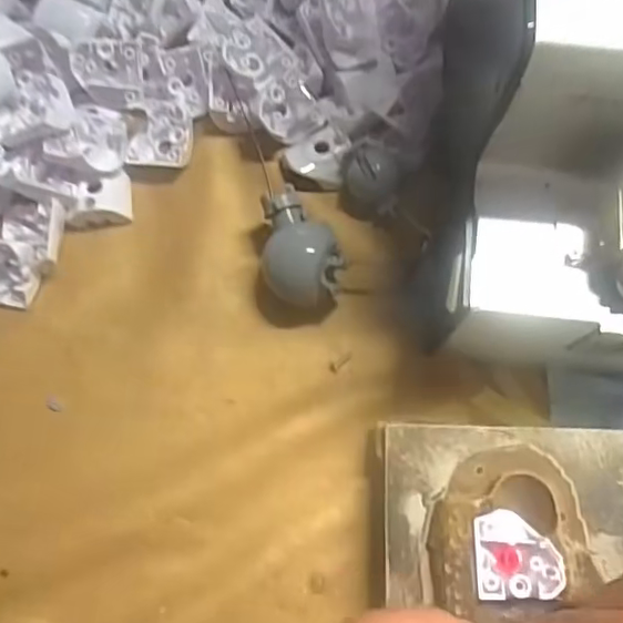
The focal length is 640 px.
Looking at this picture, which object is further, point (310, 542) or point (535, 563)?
point (310, 542)

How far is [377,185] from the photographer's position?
0.301 m

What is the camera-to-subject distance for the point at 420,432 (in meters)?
0.264

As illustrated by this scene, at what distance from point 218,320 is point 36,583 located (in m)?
0.134

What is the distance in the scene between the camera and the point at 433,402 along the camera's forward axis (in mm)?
287

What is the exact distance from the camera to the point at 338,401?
0.943 ft

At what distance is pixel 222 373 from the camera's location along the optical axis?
0.294 m

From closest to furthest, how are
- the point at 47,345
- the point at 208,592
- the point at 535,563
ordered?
the point at 535,563, the point at 208,592, the point at 47,345

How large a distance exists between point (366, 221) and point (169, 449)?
0.468ft

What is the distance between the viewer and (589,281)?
0.226 m

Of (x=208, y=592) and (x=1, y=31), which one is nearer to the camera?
(x=208, y=592)

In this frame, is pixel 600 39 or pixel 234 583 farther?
pixel 234 583

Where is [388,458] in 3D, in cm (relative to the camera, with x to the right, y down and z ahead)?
(3.1, 6.0, 26.1)

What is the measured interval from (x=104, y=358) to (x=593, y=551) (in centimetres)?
22.1

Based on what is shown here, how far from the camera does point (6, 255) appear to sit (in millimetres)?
290

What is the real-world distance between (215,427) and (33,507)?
8.3 centimetres

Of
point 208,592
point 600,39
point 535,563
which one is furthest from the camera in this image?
point 208,592

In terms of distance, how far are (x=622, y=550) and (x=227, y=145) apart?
0.840 feet

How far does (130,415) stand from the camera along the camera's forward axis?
0.944ft

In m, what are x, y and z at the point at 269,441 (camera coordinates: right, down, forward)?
(-0.018, 0.057, 0.282)

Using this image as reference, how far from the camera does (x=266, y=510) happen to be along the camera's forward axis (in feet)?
0.903

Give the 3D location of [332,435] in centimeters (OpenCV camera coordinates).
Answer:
(0.9, 5.4, 28.3)

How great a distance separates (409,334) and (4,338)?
0.188 meters
